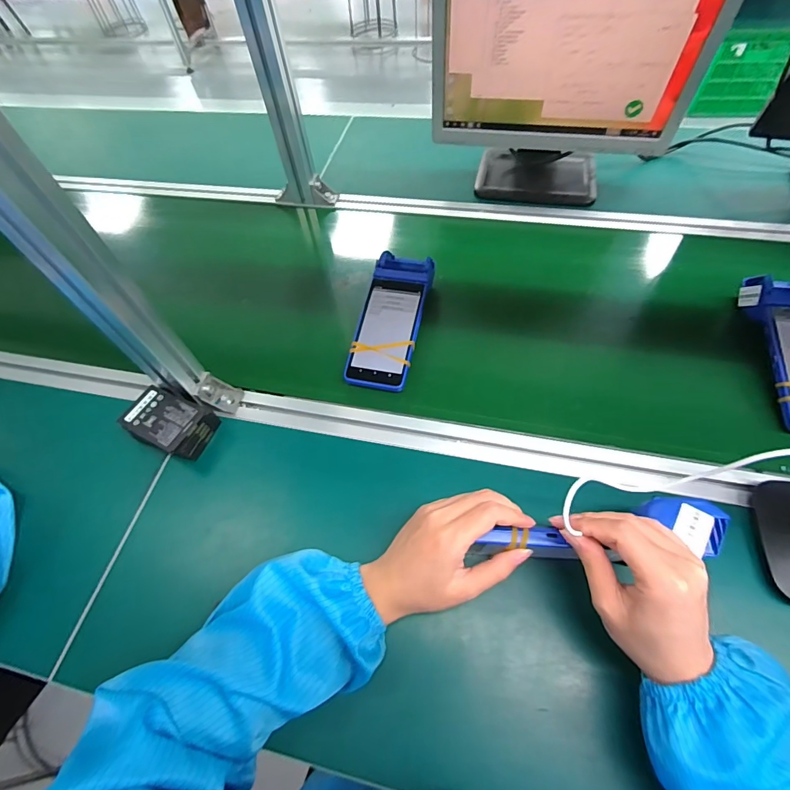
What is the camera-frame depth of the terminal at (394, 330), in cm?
57.6
